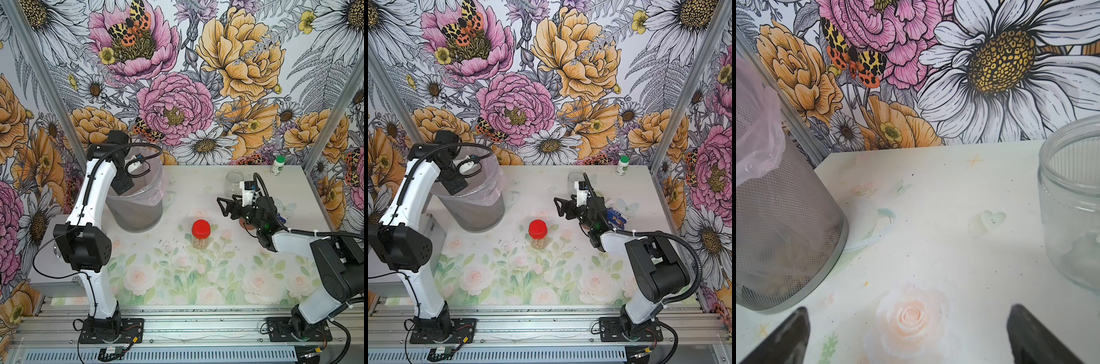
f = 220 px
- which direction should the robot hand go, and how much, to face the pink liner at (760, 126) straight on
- Left: 18.1 centimeters, then up: 2.8 centimeters.
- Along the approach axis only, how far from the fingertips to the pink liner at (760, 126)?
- About 20.9 centimeters.
